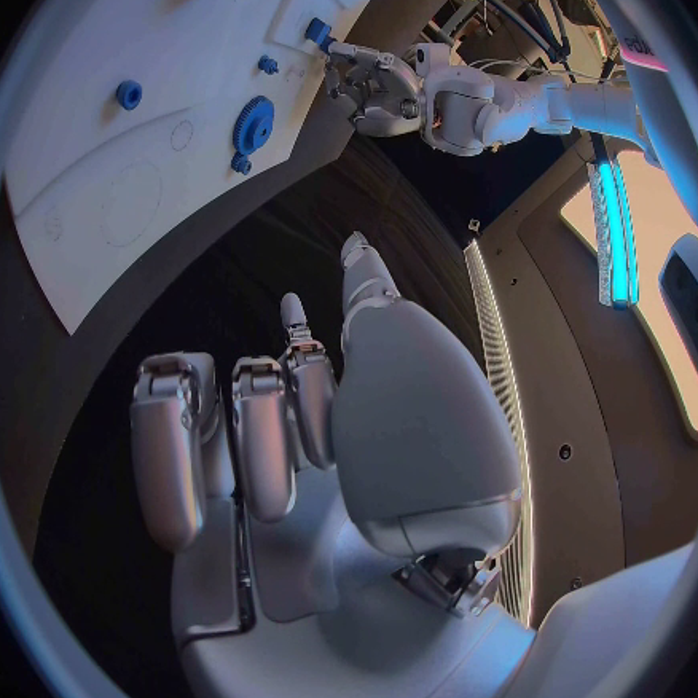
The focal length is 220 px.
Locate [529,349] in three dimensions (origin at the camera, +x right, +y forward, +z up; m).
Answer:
(1.250, 1.170, -0.019)

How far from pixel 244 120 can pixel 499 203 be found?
3138 millimetres

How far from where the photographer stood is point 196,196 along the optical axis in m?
0.18

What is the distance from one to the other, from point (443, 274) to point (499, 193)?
164.3 cm

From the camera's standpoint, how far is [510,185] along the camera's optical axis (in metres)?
1.94

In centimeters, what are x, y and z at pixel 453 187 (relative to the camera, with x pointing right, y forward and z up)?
(133.1, 222.5, 164.0)

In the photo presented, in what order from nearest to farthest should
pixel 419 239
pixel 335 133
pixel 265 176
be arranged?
1. pixel 265 176
2. pixel 335 133
3. pixel 419 239

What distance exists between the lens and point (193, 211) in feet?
0.60

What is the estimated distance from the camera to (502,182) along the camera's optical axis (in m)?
1.97

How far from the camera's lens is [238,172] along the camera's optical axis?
0.721ft

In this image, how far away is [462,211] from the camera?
234.1 cm

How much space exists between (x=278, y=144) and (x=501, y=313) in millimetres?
1910

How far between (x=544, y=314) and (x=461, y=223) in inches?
67.31

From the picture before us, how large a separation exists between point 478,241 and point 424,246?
1.35 m

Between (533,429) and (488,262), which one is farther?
(488,262)

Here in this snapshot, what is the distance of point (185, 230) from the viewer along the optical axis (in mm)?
197

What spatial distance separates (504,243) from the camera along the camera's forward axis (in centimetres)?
188.5

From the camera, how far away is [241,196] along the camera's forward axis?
10.97 inches

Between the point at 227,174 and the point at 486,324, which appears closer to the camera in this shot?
the point at 227,174

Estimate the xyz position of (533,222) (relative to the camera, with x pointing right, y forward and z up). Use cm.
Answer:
(194.4, 159.7, 104.8)

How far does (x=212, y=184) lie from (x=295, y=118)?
6.36 inches

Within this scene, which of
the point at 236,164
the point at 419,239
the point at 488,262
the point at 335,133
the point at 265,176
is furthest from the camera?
the point at 488,262

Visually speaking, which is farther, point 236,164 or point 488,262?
point 488,262
